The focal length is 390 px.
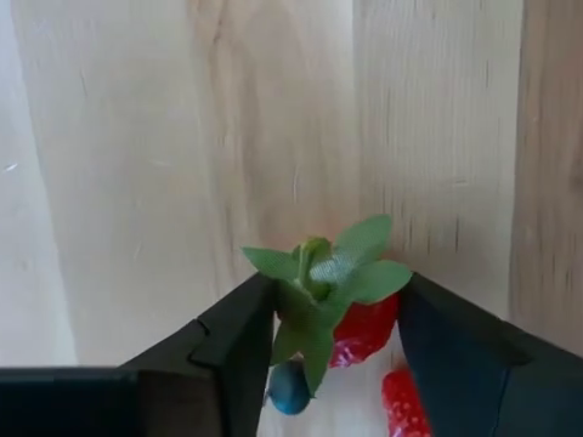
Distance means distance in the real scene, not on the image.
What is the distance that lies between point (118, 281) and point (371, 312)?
0.261 ft

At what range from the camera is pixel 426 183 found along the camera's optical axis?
4.37 inches

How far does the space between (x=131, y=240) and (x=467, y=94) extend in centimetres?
10.7

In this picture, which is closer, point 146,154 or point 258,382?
point 258,382

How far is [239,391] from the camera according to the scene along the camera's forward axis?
0.069m

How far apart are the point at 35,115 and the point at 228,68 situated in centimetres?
5.9

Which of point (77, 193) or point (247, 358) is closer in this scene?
point (247, 358)

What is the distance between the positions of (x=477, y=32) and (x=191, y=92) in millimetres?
80

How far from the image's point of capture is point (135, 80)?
113 millimetres

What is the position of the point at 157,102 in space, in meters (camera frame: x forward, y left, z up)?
(0.114, 0.038, 0.033)

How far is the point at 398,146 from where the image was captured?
0.110 meters

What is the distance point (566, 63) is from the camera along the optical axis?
0.102m

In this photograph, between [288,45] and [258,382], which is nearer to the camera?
[258,382]

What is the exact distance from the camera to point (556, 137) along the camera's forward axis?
10.6cm

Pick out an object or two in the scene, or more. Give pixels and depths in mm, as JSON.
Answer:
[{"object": "leaves", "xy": [279, 261], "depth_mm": 100}]

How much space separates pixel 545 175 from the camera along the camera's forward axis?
4.25 inches

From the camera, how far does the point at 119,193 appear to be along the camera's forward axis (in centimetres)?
12.0

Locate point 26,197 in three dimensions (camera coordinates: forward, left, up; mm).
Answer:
(123, 81, 6)
